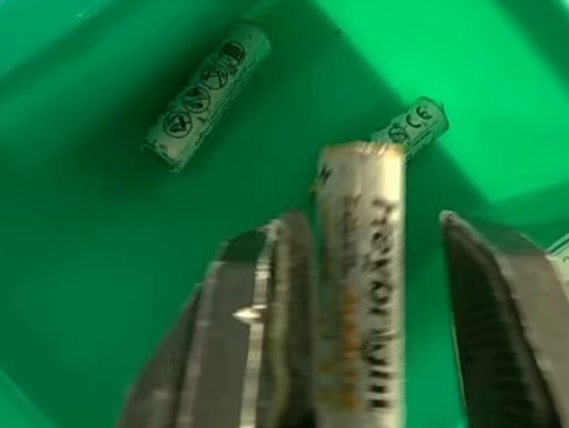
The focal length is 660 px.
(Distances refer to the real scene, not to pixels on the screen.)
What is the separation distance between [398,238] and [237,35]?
117 mm

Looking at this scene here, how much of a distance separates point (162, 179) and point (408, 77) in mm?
85

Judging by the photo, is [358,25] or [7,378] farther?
[358,25]

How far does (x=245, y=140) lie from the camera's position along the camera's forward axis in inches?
7.95

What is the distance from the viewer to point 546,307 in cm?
6.8

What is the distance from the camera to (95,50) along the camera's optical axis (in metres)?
0.132

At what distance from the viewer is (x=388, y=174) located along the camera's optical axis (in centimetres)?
10.6

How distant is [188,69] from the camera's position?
0.666 feet

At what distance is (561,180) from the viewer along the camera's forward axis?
188 mm

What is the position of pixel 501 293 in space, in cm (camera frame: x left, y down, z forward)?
(-2.4, 0.9, 7.2)

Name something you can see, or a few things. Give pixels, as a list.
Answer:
- green bin (108,84)

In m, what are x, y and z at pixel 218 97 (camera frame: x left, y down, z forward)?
(0.019, -0.035, 0.194)

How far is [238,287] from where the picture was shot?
0.073 metres

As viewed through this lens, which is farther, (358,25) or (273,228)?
(358,25)

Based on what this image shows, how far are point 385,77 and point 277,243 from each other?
0.475 ft

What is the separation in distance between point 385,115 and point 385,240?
0.402 feet

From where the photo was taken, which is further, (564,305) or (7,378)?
(7,378)

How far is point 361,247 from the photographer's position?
0.342 ft
